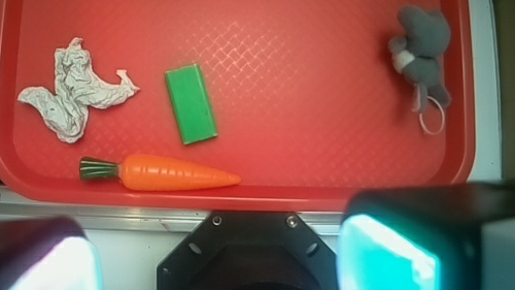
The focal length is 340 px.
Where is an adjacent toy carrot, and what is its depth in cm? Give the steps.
Location: (166, 171)
Edge pixels: (79, 173), (231, 173)
Apparent size = 231 - 79 = 152 px
Physical size ≈ 11.8 cm
Depth = focal length × physical size / apparent size = 340 × 11.8 / 152 = 26.4 cm
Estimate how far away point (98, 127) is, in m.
0.28
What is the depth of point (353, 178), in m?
0.28
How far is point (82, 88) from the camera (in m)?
0.27
